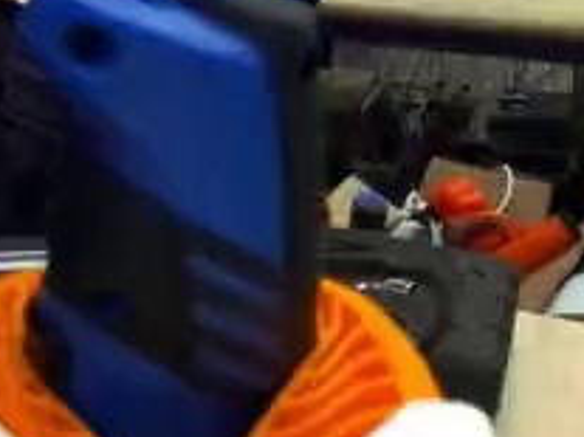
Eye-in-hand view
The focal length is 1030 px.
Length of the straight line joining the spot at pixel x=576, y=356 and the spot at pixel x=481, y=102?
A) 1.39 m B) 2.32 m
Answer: B
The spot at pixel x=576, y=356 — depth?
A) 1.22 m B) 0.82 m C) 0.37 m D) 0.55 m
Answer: B
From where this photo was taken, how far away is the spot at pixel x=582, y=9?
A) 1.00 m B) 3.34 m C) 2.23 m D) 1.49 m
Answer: C
